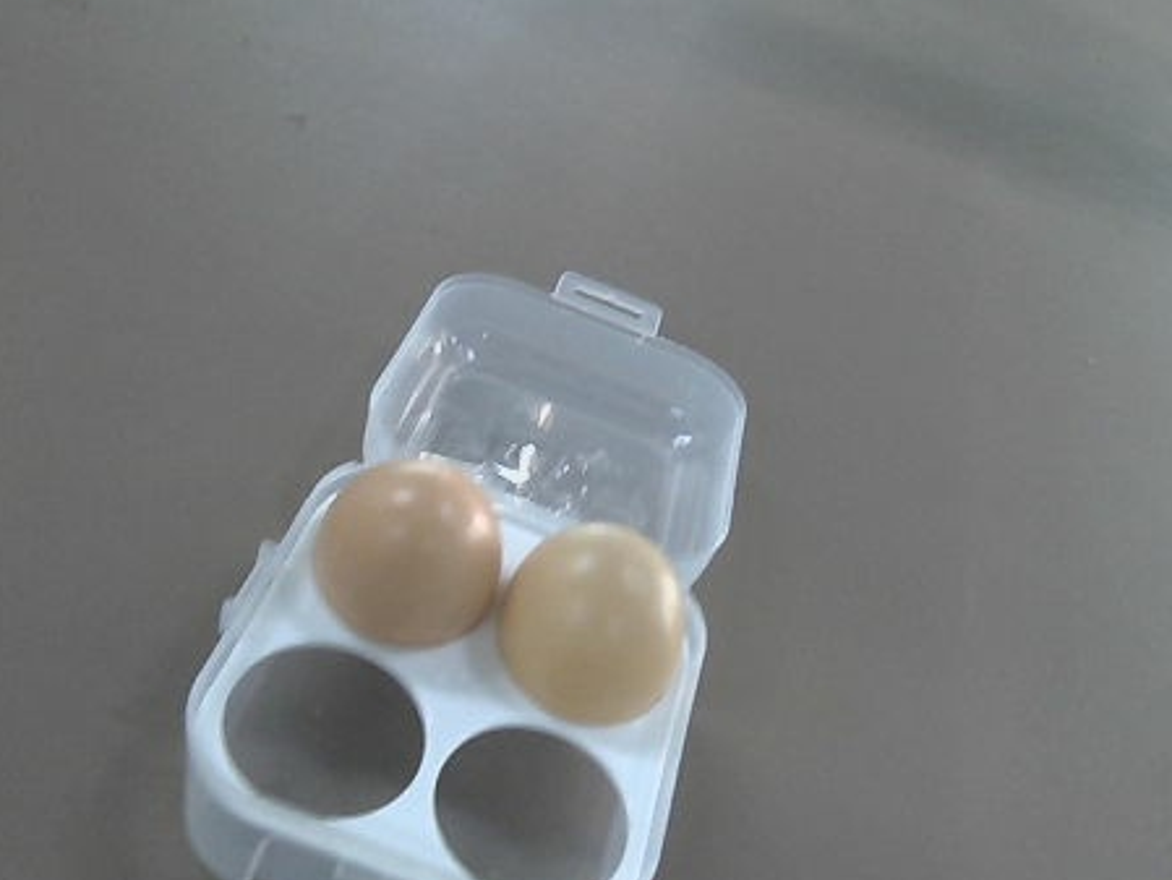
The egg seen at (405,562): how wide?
0.041 m
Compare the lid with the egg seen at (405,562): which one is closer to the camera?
The egg is in front.
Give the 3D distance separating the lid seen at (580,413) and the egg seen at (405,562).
It's about 0.142 m.
